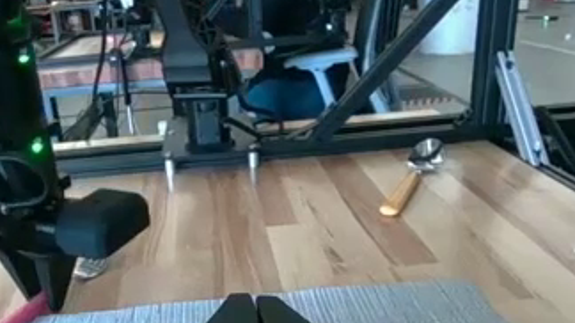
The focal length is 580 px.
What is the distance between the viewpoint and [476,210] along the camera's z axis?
527 millimetres

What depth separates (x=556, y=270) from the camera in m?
0.430

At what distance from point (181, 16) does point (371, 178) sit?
0.261m

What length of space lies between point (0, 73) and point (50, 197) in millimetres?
80

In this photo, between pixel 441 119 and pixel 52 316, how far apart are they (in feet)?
1.673

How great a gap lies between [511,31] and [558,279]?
0.336 meters

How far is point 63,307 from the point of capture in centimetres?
40.2

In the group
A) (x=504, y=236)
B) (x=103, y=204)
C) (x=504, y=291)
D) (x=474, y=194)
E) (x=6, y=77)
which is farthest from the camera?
(x=474, y=194)

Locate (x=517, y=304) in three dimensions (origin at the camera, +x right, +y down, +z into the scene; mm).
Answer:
(149, 94, 390)

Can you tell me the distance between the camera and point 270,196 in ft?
1.899

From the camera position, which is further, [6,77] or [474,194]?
[474,194]

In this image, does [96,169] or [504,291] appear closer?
[504,291]

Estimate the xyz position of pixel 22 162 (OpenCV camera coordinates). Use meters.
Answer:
(-0.158, 0.000, 0.327)

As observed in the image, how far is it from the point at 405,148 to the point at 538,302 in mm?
315

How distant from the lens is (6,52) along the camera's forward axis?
1.037ft

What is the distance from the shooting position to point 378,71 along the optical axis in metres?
0.687

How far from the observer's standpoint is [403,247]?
18.47 inches

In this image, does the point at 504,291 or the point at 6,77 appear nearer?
the point at 6,77

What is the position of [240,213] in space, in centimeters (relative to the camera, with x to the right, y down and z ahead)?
(-4.5, 5.0, 54.1)

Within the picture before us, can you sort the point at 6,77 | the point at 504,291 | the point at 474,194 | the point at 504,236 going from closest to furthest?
the point at 6,77 < the point at 504,291 < the point at 504,236 < the point at 474,194

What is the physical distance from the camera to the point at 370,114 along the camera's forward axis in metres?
0.763

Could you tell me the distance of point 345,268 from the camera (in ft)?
1.450

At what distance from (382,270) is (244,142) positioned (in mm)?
293
